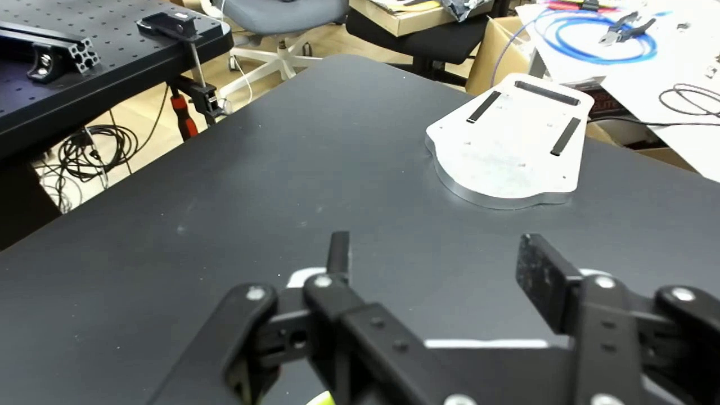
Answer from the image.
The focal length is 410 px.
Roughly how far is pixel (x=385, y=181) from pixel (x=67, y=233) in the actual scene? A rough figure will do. They're about 339 millimetres apart.
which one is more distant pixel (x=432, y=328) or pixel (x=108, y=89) I'd go with pixel (x=108, y=89).
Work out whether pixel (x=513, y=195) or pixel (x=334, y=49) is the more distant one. It's pixel (x=334, y=49).
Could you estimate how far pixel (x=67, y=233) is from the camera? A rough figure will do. Maybe 421 millimetres.
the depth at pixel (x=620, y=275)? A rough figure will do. I'd say 404 millimetres.
